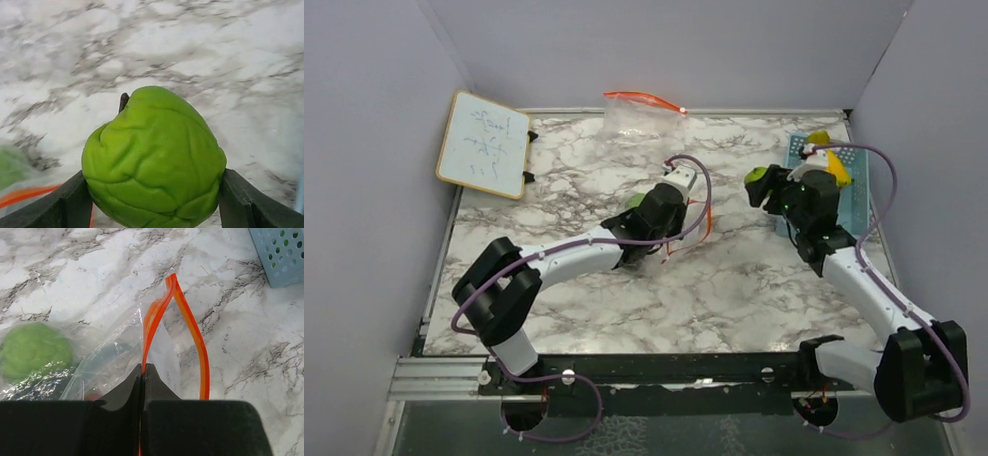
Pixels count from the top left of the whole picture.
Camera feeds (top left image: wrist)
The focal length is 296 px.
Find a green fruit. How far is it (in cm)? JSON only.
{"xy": [153, 152], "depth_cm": 11.7}
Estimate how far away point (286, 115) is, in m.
0.308
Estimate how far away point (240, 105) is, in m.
0.328
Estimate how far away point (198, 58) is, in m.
0.365
